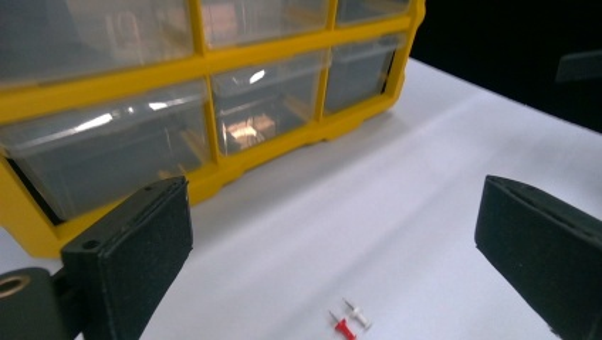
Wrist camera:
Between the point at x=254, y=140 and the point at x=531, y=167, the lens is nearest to the point at x=254, y=140.
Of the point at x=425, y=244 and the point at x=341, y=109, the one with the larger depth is the point at x=341, y=109.
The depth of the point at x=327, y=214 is 27cm.
